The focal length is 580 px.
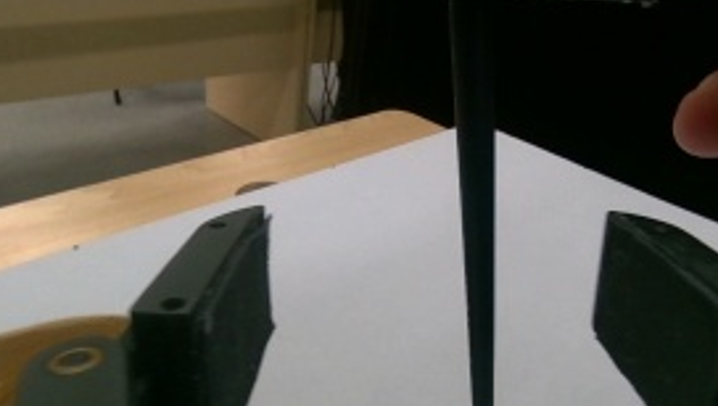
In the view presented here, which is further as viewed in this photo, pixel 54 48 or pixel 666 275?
pixel 54 48

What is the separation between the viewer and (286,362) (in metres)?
0.268

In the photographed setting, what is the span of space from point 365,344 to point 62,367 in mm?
225

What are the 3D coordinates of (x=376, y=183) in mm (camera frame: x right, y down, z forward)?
(13, -14, 440)

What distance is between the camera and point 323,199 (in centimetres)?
41.2

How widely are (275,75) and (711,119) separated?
188.8cm

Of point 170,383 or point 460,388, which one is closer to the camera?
point 170,383

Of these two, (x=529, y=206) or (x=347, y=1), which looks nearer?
(x=529, y=206)

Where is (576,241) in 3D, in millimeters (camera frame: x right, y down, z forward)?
(154, 27, 398)

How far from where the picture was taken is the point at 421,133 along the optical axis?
590 millimetres

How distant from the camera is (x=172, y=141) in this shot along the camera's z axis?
2.065m

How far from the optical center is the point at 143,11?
149.9 centimetres

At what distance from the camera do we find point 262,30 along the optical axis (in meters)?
1.744

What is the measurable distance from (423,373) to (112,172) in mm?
1755

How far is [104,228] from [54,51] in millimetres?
1215

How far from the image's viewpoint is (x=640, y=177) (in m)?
1.102

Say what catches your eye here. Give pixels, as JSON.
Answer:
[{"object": "black tapered handle", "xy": [476, 257]}]

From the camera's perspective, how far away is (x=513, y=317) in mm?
315
